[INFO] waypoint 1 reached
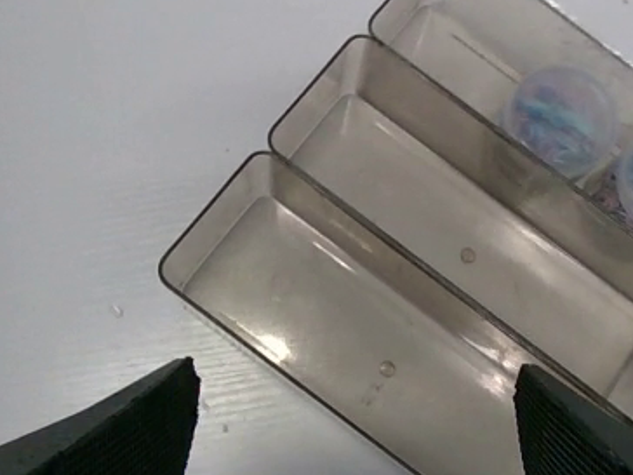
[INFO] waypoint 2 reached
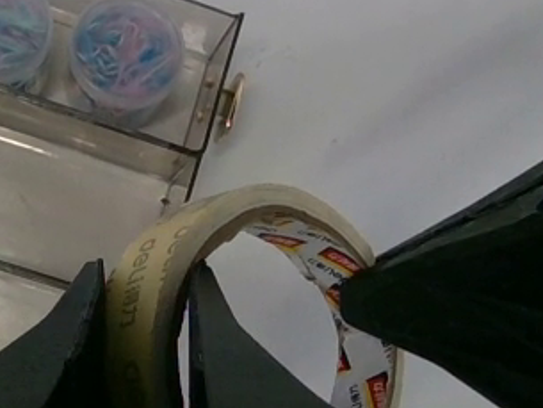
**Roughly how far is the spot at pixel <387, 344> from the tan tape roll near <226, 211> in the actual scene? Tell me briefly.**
81 millimetres

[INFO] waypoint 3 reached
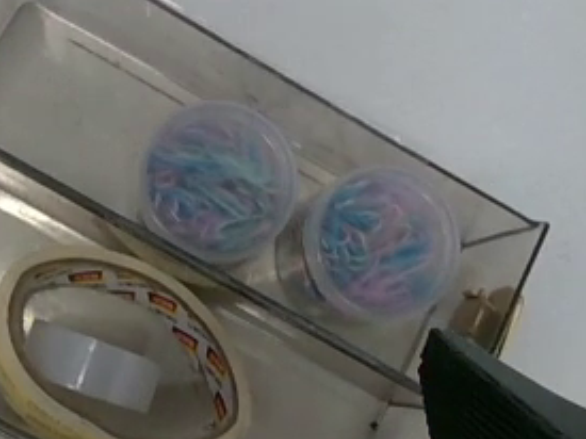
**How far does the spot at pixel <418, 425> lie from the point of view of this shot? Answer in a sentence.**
The spot at pixel <418, 425> sits about 328 millimetres away.

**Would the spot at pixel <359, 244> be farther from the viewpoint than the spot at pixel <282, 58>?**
no

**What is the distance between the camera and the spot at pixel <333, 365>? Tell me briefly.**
Depth: 354 millimetres.

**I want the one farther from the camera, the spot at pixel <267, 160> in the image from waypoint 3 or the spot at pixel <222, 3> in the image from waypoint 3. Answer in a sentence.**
My answer is the spot at pixel <222, 3> in the image from waypoint 3.

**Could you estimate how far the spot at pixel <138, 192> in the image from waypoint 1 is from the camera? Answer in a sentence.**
I'd say 376 millimetres.

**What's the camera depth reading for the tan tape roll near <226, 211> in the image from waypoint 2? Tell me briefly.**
About 148 millimetres from the camera.

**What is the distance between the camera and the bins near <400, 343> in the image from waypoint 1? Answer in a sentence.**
The bins near <400, 343> in the image from waypoint 1 sits about 360 millimetres away.

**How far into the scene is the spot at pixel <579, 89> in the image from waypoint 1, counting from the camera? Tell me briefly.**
Roughly 352 millimetres from the viewpoint.

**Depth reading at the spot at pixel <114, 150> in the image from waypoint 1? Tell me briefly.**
Looks like 382 millimetres.

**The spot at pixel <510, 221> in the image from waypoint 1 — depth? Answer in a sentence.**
Its depth is about 382 millimetres.

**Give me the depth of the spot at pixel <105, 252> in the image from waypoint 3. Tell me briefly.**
Roughly 320 millimetres.

